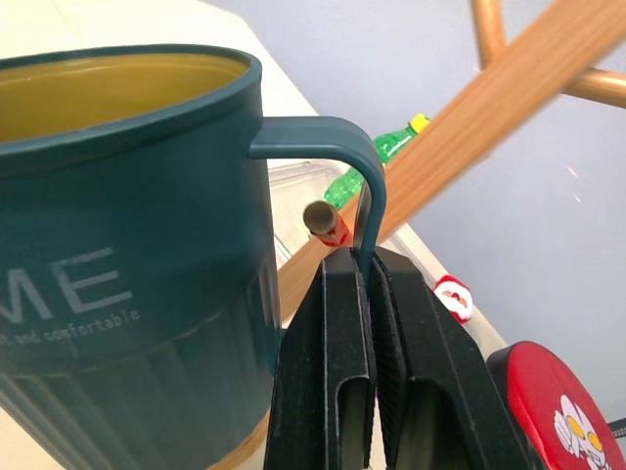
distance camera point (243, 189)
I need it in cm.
Its depth is about 7.8 centimetres.
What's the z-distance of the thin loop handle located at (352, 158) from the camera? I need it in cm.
It's about 7.8 centimetres away.
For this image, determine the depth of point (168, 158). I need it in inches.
The camera is 2.4 inches from point (168, 158).
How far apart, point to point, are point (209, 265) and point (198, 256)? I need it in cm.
Roughly 0.4 centimetres.
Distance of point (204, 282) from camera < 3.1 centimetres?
Nope
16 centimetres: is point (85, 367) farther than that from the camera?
Nope
